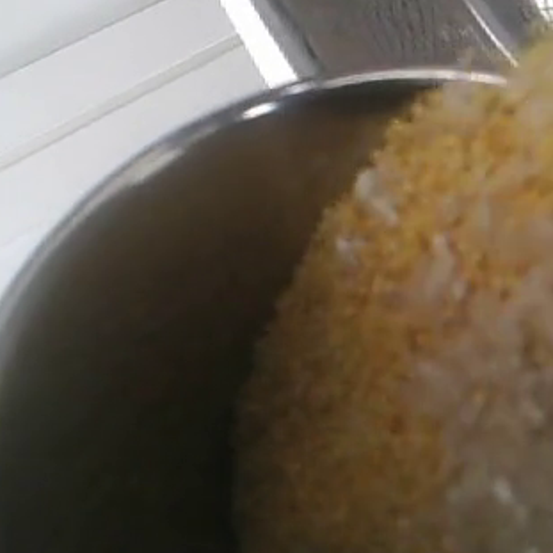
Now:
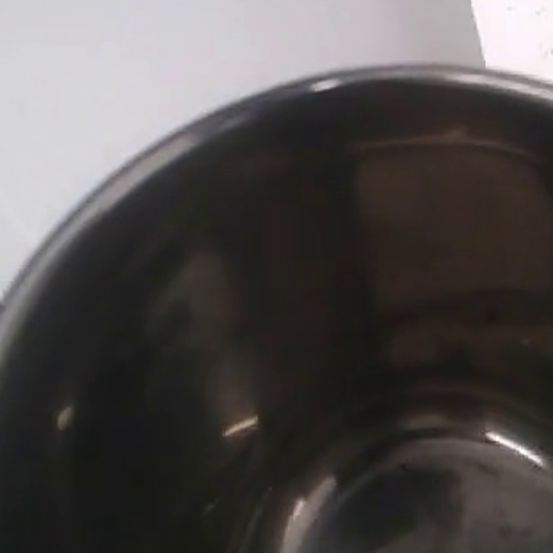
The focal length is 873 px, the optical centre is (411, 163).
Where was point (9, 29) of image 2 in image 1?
out of view
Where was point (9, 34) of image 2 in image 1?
out of view
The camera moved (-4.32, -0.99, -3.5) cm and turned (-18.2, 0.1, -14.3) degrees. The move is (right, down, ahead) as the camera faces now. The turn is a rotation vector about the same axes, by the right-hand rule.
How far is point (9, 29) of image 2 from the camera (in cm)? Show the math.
In image 1: out of view, so can't triangulate
Depth: about 76.0 cm
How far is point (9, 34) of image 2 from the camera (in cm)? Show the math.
In image 1: out of view, so can't triangulate
Depth: about 76.1 cm
